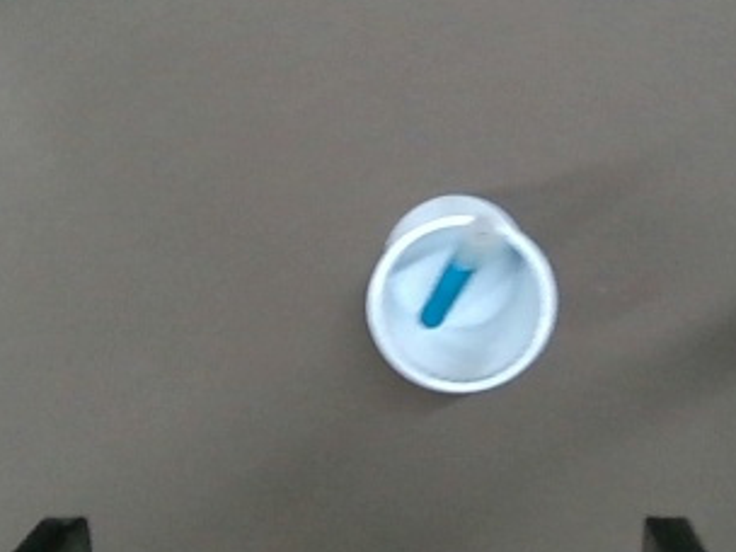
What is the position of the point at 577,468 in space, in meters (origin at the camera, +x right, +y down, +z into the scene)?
(0.131, 0.119, 0.586)

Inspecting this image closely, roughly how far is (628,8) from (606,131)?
7.1 centimetres

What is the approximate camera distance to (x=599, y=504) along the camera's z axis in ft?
1.939

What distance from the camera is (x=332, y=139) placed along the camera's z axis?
0.541 meters

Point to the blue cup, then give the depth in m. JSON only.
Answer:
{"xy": [516, 345], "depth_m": 0.489}

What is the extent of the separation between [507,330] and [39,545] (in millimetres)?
389

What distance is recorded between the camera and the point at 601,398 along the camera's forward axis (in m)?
0.575

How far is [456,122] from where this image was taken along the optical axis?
0.537m

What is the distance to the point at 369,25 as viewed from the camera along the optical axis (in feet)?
1.725

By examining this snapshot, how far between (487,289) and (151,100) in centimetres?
22.3

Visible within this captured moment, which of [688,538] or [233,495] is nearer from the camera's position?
[688,538]

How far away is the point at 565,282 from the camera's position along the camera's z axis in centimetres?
55.8

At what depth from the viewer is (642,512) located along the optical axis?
0.592 metres

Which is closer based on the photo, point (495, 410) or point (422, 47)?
point (422, 47)

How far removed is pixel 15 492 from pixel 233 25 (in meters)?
0.318

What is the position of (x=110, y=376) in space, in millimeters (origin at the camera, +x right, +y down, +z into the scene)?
(-155, 60, 578)

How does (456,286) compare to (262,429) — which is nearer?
(456,286)

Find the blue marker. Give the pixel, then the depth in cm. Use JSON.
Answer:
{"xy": [446, 294], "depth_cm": 53.4}

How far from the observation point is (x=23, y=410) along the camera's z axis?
585mm
